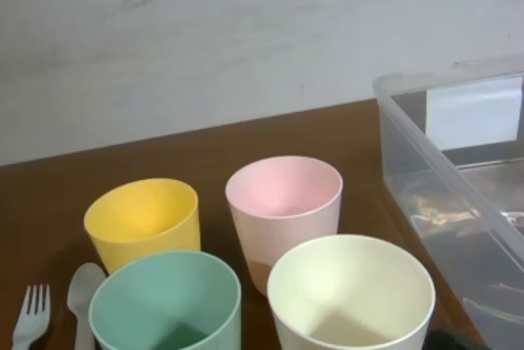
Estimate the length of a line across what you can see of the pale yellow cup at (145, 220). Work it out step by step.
True size: about 7.3 cm
Edges: (90, 235), (196, 208)
Size in the image = sqrt((196 - 90)^2 + (235 - 208)^2) = 109 px
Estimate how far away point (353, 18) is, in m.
0.563
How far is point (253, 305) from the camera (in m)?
0.339
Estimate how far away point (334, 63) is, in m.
0.589
